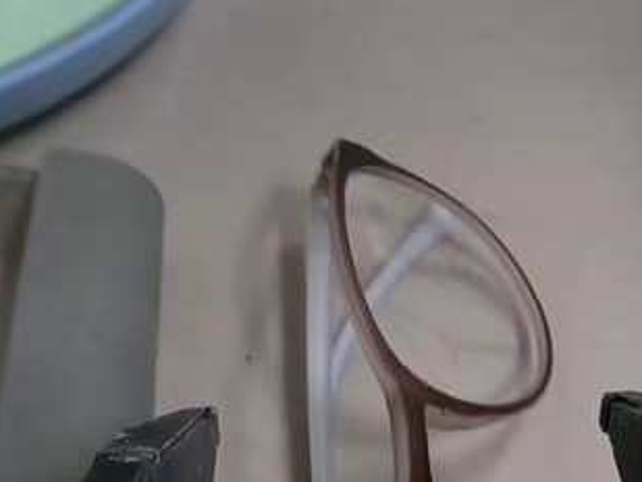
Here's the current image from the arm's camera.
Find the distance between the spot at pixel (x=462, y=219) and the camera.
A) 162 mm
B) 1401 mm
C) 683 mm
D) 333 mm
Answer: A
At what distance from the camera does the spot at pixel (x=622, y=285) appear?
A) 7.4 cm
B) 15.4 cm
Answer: B
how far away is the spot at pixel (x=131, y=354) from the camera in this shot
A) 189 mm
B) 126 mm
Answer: B
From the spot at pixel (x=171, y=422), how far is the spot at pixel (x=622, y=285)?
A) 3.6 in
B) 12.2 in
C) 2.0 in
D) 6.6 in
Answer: A
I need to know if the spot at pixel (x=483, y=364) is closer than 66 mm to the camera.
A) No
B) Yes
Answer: A
